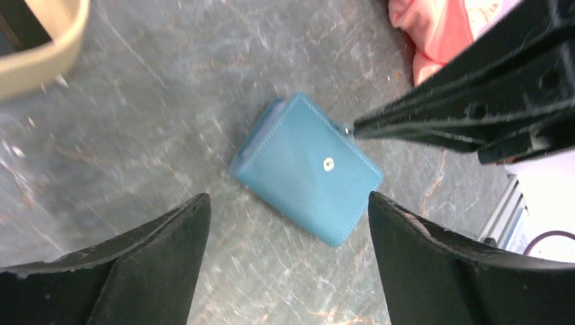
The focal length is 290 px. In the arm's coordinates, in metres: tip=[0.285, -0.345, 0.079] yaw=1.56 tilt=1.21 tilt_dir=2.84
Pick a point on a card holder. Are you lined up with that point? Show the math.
Card holder: pixel (298, 164)
Spot straight below the gripper: (230, 208)
Error right in the picture ≈ 0.034 m
Error up in the picture ≈ 0.030 m
Picture right, in the arm's axes = (cos(yaw), sin(yaw)) = (cos(1.56), sin(1.56)) = (0.011, 1.000)
Picture up, in the arm's axes = (-sin(yaw), cos(yaw)) = (-1.000, 0.011)
Move = error right × picture right + error up × picture up = 0.034 × (0.011, 1.000) + 0.030 × (-1.000, 0.011) = (-0.030, 0.034) m
Target = tip + move = (0.285, -0.345) + (-0.030, 0.034) = (0.255, -0.311) m
Distance to move = √((-0.030)² + 0.034²) = 0.045 m
Lined up (within 0.02 m)? 0.045 ≥ 0.02, so no
